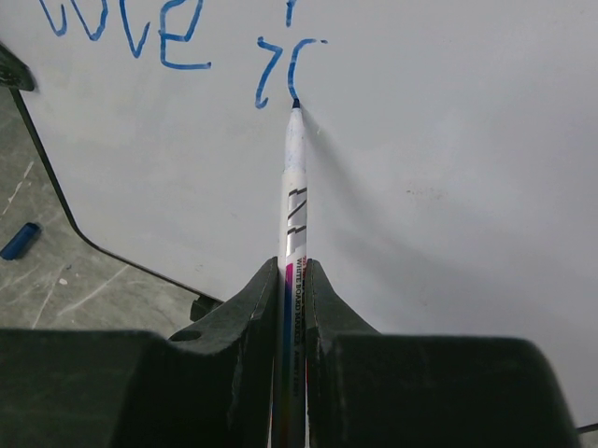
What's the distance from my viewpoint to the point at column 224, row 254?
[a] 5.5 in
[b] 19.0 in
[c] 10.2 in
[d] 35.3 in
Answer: c
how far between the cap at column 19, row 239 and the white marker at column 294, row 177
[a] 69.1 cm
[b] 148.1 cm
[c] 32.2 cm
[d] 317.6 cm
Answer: c
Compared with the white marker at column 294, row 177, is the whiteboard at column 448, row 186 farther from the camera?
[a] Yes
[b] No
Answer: a
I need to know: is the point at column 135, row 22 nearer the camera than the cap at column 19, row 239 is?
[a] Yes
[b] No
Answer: a
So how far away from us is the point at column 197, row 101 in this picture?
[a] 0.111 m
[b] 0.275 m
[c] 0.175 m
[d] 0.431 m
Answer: c
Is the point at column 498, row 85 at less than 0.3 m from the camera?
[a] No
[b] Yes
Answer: b
